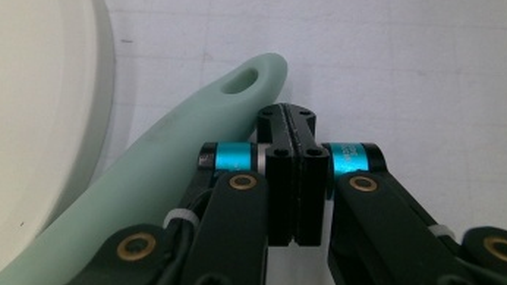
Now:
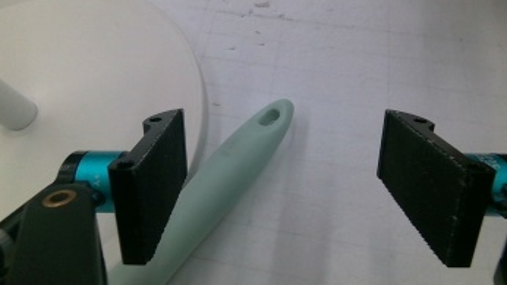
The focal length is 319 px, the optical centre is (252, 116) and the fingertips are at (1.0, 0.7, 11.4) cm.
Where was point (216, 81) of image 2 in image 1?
[124, 6]
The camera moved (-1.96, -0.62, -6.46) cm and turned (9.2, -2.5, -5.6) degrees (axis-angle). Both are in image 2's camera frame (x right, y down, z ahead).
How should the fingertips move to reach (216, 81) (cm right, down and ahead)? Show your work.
Same point in image 1: (124, 6)
Lens distortion: small
Corrected for the turn = (124, 6) rotated by (-9.2, 2.5, 5.6) degrees = (153, 51)
Shift in x = 153 − 216 = -63 px
Pixels from centre = 153 − 252 = -99 px
Depth = (focal length × move right − pixels from centre × move ahead) ÷ shift = (319 × (-1.96) − (-99) × (-6.46)) ÷ (-63) = (-625.24 − 639.54) ÷ (-63) = -1264.78 ÷ (-63) = 20.1 cm
Right of the camera = (x − centre x) × depth ÷ focal length = (216 − 252) × 20.1 ÷ 319 = -2.3 cm
Down from the camera = (y − centre y) × depth ÷ focal length = (81 − 116) × 20.1 ÷ 319 = -2.2 cm
From the fingertips = (right, down, depth) − fingertips = (-2.3, -2.2, 20.1) − (1.0, 0.7, 11.4) = (-3.3, -2.9, 8.7) cm
Would the fingertips close on that exact spot? no
